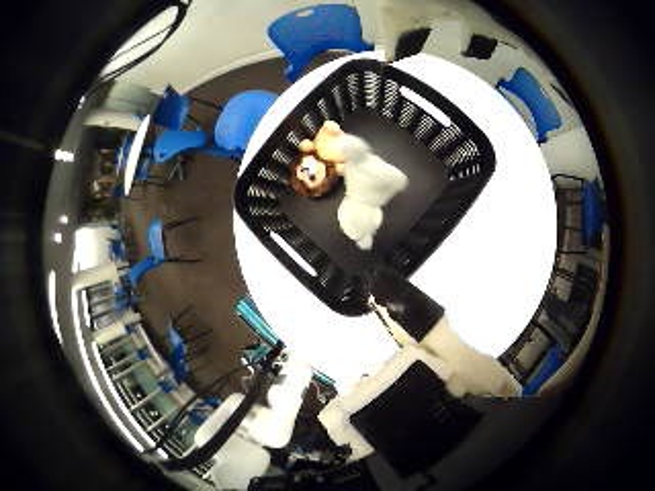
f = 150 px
Operator: Which of the surface at <322, 354> and the surface at <277, 250> is the camera farther from? Answer in JSON.
Robot: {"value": "surface at <322, 354>"}
Operator: Depth-wise, which is further back, the surface at <291, 168> or the surface at <426, 252>? Answer in JSON.
Robot: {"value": "surface at <291, 168>"}
Operator: What's the depth of the surface at <430, 277> in this frame in centimeters? No need to be exact. Answer in JSON.
Robot: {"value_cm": 30}
Operator: What's the z-distance of the surface at <283, 334> from the camera in centimeters? No need to be exact. Answer in JSON.
Robot: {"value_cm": 41}
Operator: Would the surface at <271, 189> be more than 70 cm from the camera in this shot? Answer in JSON.
Robot: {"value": false}
